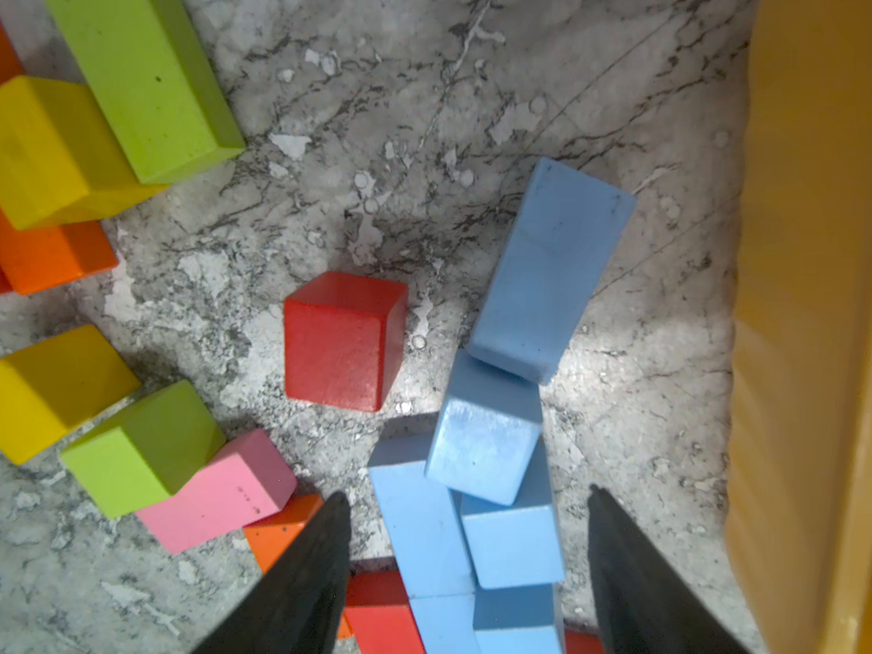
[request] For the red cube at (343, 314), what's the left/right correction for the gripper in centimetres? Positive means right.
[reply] -3.7
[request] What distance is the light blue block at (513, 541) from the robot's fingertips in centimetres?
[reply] 4.2
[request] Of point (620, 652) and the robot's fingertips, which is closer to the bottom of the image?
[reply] point (620, 652)
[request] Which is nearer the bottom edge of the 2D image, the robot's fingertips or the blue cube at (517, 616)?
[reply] the blue cube at (517, 616)
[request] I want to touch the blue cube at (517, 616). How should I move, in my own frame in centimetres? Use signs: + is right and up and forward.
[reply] (+1.6, -7.2, +1.5)
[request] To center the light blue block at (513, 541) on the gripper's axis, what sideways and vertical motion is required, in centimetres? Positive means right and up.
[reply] (+1.3, -3.6)
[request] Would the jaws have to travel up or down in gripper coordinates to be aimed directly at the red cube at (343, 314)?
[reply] up
